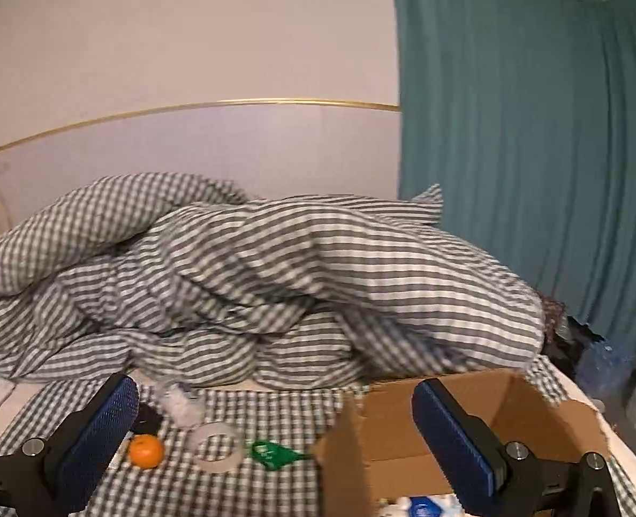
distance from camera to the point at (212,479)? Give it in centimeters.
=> 37 centimeters
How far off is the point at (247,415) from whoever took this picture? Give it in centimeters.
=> 49 centimeters
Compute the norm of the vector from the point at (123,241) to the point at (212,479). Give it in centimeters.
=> 49 centimeters
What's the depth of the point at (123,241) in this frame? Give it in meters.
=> 0.60 meters
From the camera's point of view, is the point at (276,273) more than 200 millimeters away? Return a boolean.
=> true
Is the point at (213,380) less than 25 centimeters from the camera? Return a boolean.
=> false
